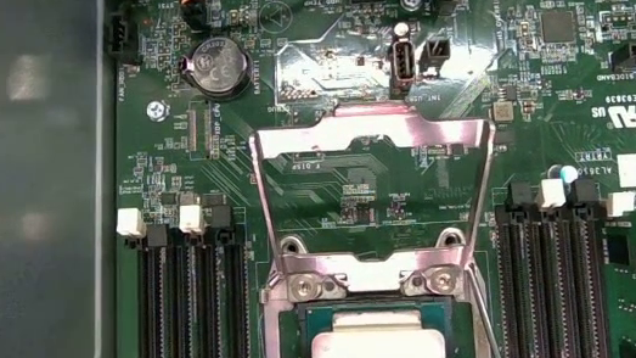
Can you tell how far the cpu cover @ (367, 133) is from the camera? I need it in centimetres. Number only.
12.1
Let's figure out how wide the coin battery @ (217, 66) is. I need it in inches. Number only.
0.8
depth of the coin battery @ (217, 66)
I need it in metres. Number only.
0.171
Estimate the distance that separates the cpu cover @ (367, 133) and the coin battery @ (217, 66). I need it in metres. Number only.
0.076
